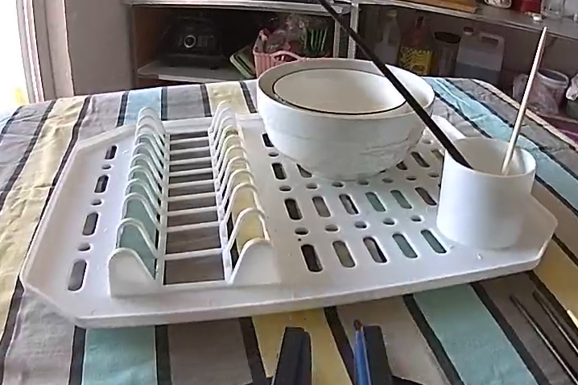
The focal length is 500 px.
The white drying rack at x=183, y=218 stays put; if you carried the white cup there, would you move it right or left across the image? left
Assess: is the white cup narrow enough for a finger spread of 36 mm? no
